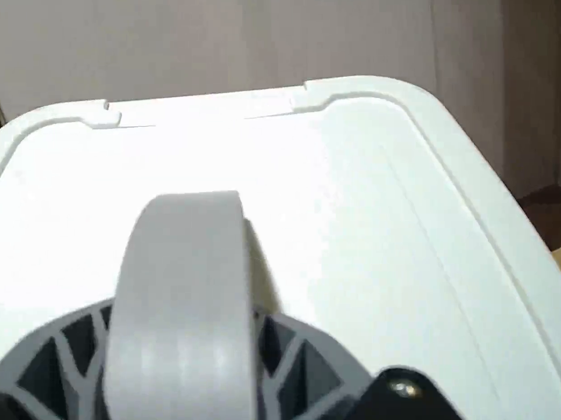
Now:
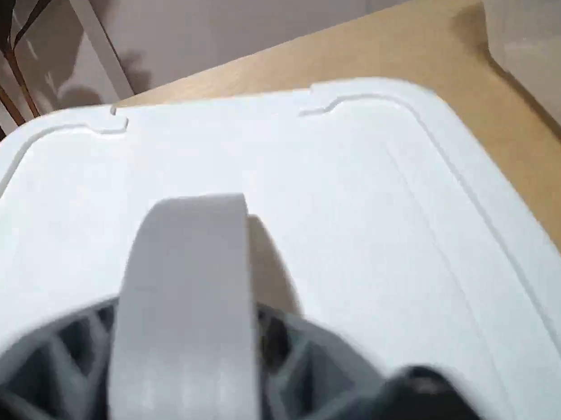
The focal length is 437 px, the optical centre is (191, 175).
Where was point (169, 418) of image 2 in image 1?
moved
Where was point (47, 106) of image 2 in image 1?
out of view
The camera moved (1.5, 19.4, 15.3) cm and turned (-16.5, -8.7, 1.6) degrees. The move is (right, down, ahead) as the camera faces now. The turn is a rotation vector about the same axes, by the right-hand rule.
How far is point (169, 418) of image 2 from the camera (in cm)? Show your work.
Match in image 1: it moved, so can't triangulate
Depth by eye ~ 7.9 cm
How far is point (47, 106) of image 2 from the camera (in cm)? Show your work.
Match in image 1: out of view, so can't triangulate
Depth by eye ~ 127.1 cm
